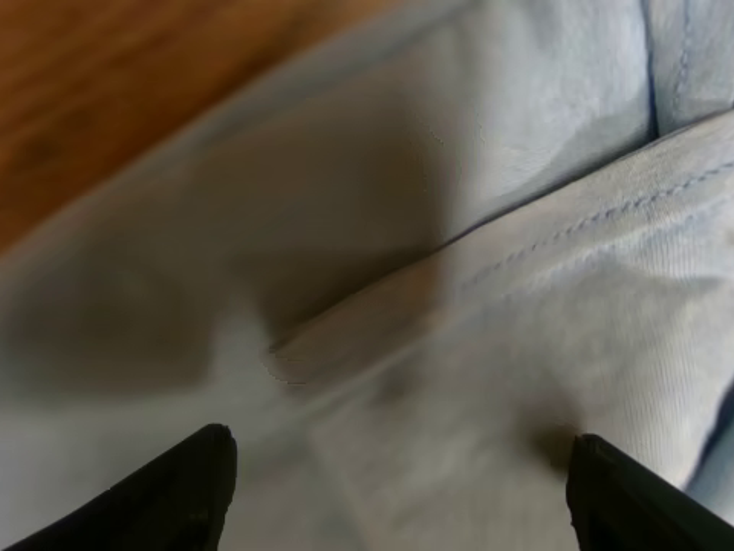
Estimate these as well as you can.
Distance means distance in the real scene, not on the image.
distance the spot at (698, 274) and the spot at (667, 23)
~5.6 cm

In this picture, how far from the camera is the spot at (727, 322)?
~11.3 cm

Work out how far the spot at (676, 308) is from the camera's viewpoint.
~11.2 cm

What's the distance to the spot at (698, 274) from the camera position?
~11.0 cm

Between the spot at (676, 308) and the spot at (22, 184), how far is it?
~14.7 cm

I want to know how far the spot at (667, 23) is from the camera.
~9.5 cm

What's the camera's distance to the spot at (22, 184)?
~10.8 cm

